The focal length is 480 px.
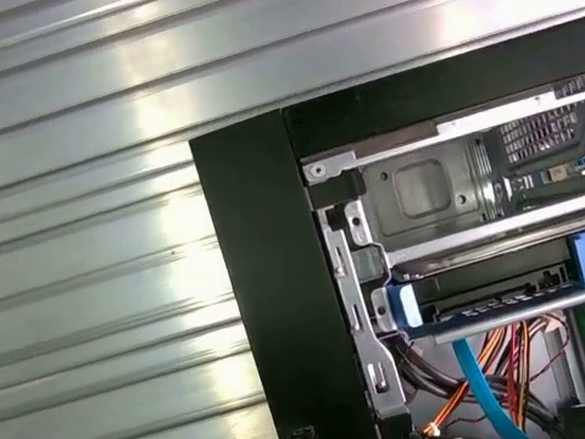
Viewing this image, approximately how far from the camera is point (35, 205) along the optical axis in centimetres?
36.8

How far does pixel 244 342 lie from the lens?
13.88 inches

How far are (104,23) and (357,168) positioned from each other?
27.5 centimetres

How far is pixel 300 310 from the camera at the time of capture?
0.574 feet

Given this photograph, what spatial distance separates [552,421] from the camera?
273mm

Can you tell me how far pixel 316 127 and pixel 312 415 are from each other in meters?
0.105

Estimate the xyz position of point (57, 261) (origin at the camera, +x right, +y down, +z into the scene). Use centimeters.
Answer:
(-17.5, 3.2, 36.5)

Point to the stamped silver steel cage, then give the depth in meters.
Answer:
(439, 188), 0.342 meters

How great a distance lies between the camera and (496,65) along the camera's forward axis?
0.559 feet

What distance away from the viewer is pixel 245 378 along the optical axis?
35.1 cm

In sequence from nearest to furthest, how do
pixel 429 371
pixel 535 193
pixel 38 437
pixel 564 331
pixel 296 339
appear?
pixel 296 339, pixel 429 371, pixel 535 193, pixel 564 331, pixel 38 437

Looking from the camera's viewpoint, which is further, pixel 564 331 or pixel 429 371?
pixel 564 331

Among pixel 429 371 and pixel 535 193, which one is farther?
pixel 535 193

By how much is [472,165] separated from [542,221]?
0.155 metres

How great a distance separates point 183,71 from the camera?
0.363m

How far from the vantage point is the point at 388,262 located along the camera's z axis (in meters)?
0.189

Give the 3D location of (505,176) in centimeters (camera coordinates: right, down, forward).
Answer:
(14.8, -3.0, 33.0)

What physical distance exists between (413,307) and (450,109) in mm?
75
